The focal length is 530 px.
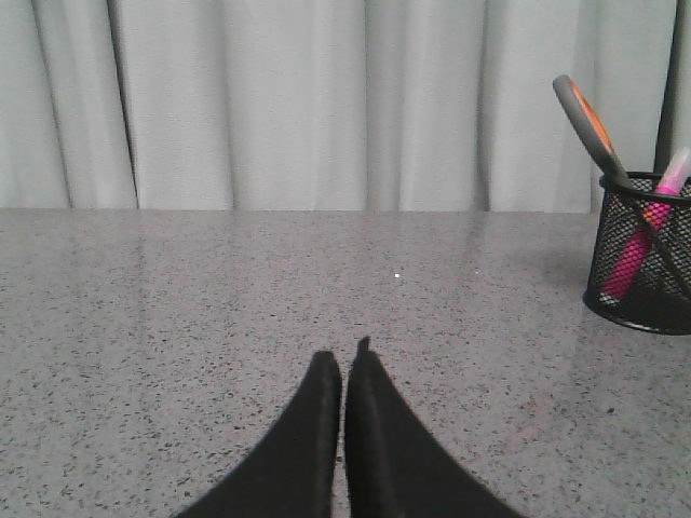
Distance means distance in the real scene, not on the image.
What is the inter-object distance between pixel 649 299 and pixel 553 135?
0.317m

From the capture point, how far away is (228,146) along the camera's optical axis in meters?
0.613

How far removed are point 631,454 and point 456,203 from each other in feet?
1.409

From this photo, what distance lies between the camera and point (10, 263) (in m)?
0.451

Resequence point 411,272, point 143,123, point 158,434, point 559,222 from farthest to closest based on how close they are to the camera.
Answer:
point 559,222 > point 143,123 > point 411,272 > point 158,434

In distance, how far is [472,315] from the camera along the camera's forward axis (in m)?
0.387

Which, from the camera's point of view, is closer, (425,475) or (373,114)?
(425,475)

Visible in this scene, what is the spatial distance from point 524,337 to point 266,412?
0.182 meters

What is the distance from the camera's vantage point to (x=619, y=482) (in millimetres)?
237

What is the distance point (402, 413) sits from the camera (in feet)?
0.282

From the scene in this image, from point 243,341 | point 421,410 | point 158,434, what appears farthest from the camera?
point 243,341

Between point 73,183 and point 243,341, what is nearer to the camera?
point 243,341

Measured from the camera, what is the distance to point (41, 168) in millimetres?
582

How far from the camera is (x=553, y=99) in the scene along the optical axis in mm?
619

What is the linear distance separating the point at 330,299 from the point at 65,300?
19.2cm

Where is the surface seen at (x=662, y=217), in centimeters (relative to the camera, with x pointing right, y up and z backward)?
(20.3, 1.3, -34.5)

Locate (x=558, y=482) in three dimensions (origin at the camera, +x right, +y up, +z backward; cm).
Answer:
(9.3, -10.8, -23.6)

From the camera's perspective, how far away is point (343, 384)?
0.262m

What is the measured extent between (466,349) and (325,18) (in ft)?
1.219

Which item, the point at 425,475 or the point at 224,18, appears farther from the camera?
the point at 224,18

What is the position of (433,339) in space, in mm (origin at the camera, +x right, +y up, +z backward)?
(57, -67, -351)

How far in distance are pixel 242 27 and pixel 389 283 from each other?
341mm

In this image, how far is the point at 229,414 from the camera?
271mm
